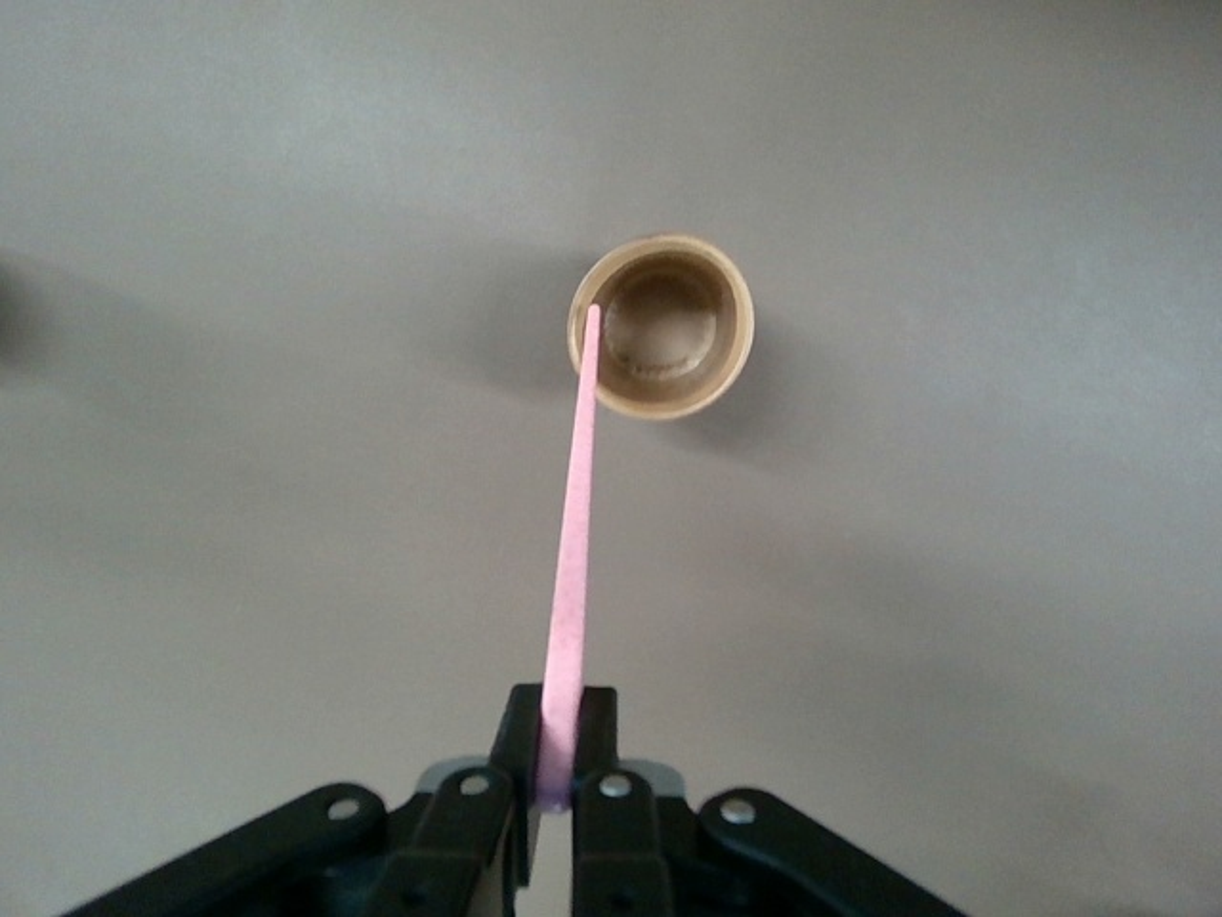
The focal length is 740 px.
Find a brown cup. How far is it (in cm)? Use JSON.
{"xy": [673, 297], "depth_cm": 39.2}
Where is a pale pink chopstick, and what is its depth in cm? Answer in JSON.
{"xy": [566, 639], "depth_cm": 15.6}
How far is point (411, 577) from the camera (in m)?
0.49
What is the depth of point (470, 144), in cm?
43.2
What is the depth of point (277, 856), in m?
0.10
